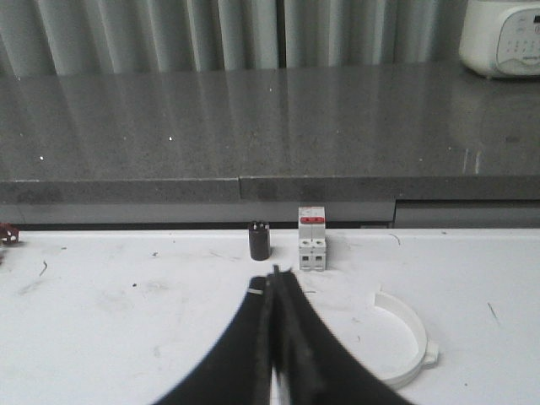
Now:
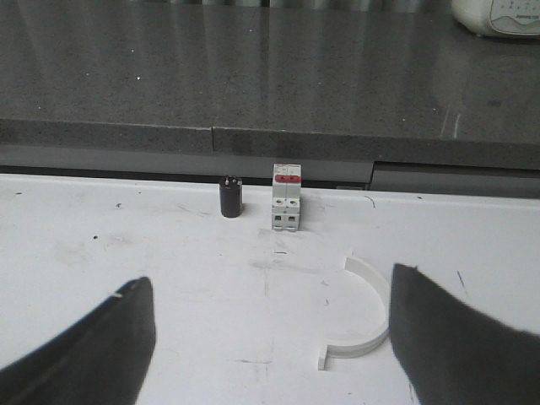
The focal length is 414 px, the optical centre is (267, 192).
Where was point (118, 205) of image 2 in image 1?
[155, 254]
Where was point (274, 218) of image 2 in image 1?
[302, 258]
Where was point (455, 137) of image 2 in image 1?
[472, 172]
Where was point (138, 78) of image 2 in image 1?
[170, 138]
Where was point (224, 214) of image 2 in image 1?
[253, 258]
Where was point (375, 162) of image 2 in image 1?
[397, 201]
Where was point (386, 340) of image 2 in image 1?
[420, 373]
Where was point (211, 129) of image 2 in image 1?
[238, 179]
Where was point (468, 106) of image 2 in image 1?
[483, 143]
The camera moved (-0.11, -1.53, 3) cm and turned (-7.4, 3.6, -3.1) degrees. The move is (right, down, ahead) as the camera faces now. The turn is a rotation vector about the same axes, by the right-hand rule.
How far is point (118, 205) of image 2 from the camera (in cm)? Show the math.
Match in image 1: (155, 254)
Lens distortion: small
With the camera's turn undone = (155, 254) rotated by (7.4, -3.6, 3.1) degrees = (126, 194)
Disparity in y = 194 - 205 = -11 px
Pixels from centre = 194 - 192 = 2 px
Depth = (focal length · move down - pixels from centre · move ahead) / disparity = (414 · (-1.53) - 2 · 3) / (-11) = (-633.42 - 6) / (-11) = -639.42 / (-11) = 58.1 cm
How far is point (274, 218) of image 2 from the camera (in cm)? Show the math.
Match in image 1: (302, 258)
Lens distortion: small
With the camera's turn undone = (302, 258) rotated by (7.4, -3.6, 3.1) degrees = (273, 205)
Disparity in y = 205 - 218 = -13 px
Pixels from centre = 205 - 192 = 13 px
Depth = (focal length · move down - pixels from centre · move ahead) / disparity = (414 · (-1.53) - 13 · 3) / (-13) = (-633.42 - 39) / (-13) = -672.42 / (-13) = 51.7 cm
